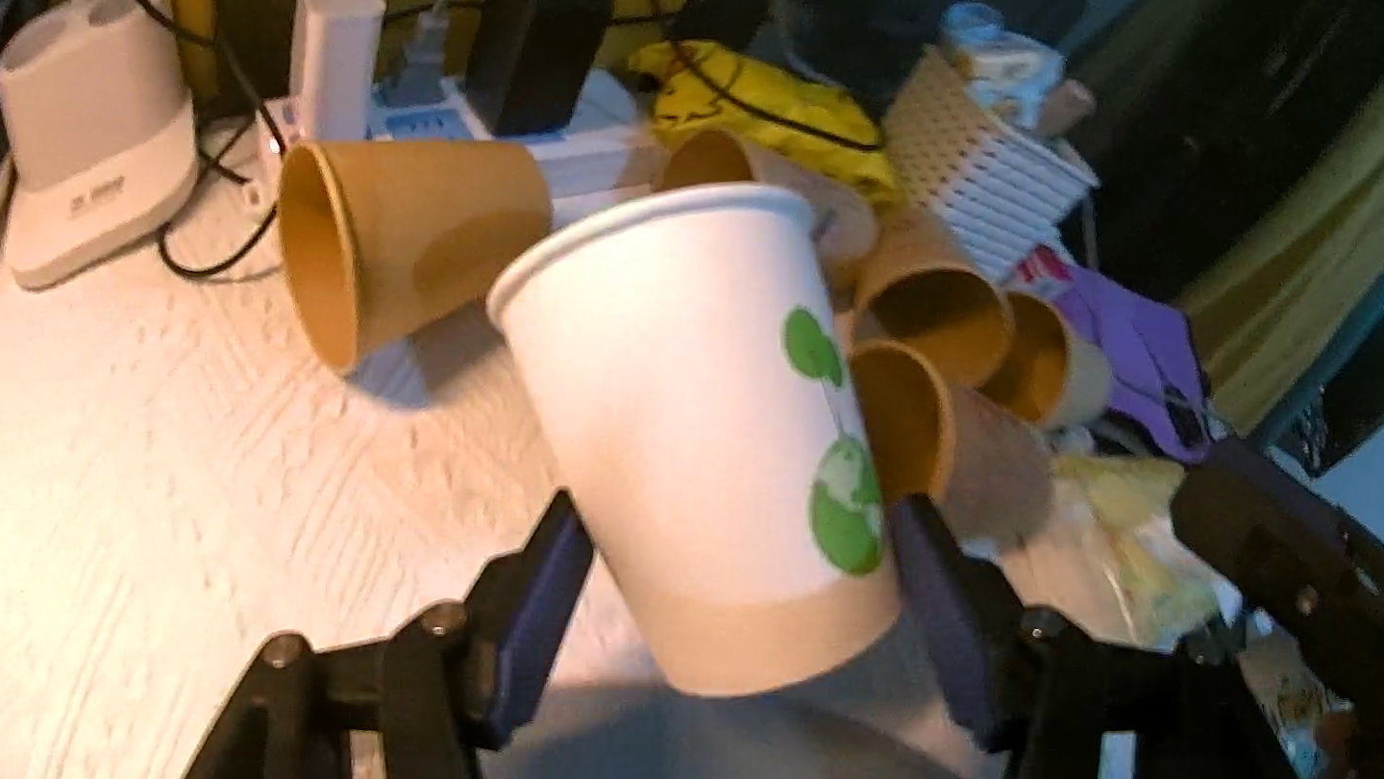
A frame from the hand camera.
- what depth is the white paper cup at x=670, y=327 at
(in mm) A rough figure will do.
- 91 mm.
- Estimate the white paper cup at x=670, y=327's real width, not how big it looks in the image. (in mm) A rough figure will do.
- 54 mm.
- How far are the yellow tissue pack at x=685, y=105 and the white paper cup at x=670, y=327 from each other, in mm? A rough figure will do.
- 194 mm.
